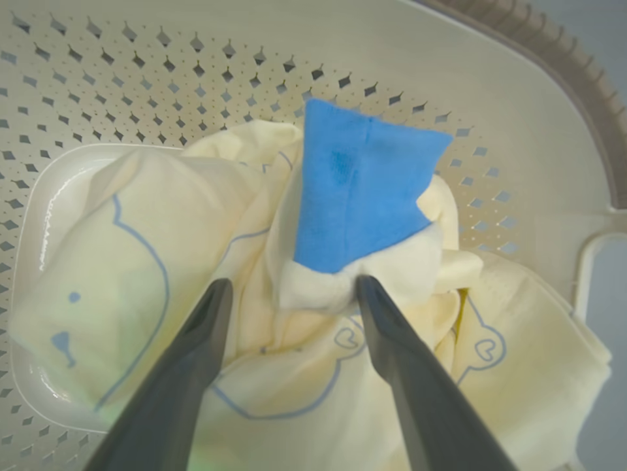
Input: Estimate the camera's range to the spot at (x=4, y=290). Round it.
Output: Estimated at 13 centimetres.
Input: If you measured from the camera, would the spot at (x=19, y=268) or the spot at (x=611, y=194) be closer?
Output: It's the spot at (x=611, y=194).
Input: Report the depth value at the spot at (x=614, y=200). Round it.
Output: Roughly 10 centimetres.
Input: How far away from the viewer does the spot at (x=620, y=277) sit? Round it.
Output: The camera is 30 centimetres from the spot at (x=620, y=277).
